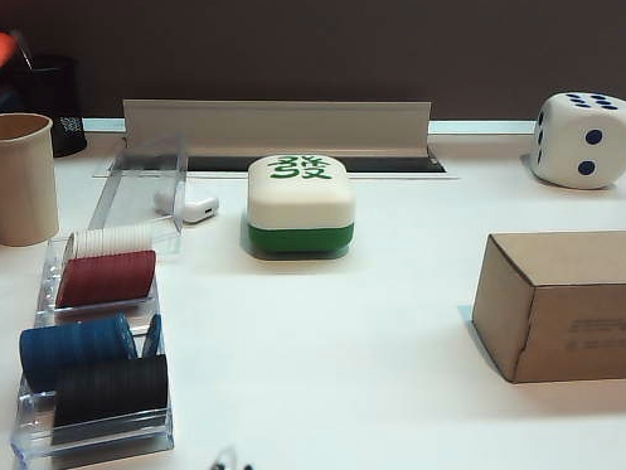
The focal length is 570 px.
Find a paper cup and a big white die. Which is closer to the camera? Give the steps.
Paper cup: at (5, 148), depth ≈ 43.5 cm
Big white die: at (585, 132), depth ≈ 56.8 cm
Compare the depths: 43.5 < 56.8
Closer to the camera: paper cup
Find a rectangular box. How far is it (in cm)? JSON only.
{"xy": [573, 305], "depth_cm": 31.4}
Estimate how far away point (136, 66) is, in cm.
69.1
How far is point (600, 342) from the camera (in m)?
0.33
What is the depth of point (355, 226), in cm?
51.7
